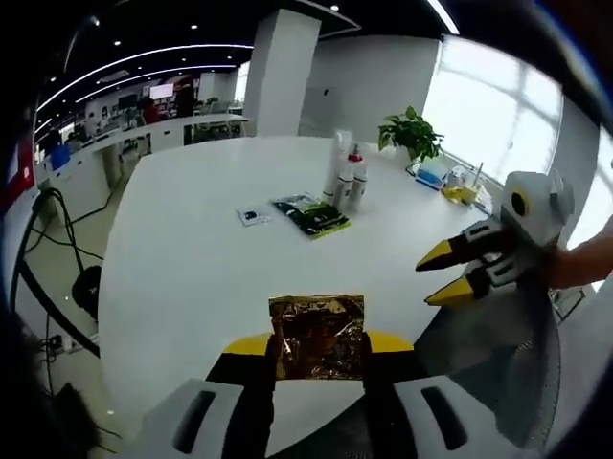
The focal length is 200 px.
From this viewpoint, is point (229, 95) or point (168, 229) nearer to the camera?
point (168, 229)

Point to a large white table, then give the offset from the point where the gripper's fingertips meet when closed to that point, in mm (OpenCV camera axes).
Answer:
[191,249], offset (-198, -40, 158)

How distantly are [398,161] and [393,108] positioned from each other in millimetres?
1770

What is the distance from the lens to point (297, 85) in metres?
2.199

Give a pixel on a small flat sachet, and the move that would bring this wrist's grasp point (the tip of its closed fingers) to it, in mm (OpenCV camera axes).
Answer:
(252, 217), offset (-121, -99, 256)

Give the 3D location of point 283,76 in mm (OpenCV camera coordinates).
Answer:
(-426, -2226, 2002)

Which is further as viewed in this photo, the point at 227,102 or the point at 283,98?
the point at 227,102

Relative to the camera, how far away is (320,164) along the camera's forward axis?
2.359 ft

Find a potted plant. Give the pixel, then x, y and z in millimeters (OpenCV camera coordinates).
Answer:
(411, 131), at (513, -597, 882)

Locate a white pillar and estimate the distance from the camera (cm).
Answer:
(278, 72), 192.3 cm

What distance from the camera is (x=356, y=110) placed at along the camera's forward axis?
2.497 m

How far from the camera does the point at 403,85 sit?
1859 millimetres

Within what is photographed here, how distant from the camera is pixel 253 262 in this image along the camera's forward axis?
0.289m

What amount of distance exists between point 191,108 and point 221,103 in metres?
0.746

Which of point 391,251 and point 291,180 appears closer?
point 391,251

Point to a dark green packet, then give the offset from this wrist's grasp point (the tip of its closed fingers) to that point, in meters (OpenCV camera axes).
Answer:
(311, 215), offset (-0.006, -0.106, 0.291)

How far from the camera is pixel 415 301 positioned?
0.283 meters

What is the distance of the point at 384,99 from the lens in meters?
2.138

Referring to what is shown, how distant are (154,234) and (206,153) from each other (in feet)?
1.814

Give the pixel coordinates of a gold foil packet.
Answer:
(318, 336)

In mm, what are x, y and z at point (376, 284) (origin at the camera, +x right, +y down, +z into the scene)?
(95, 65, 300)

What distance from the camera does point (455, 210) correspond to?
67.5 centimetres

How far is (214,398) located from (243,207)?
39.7 centimetres
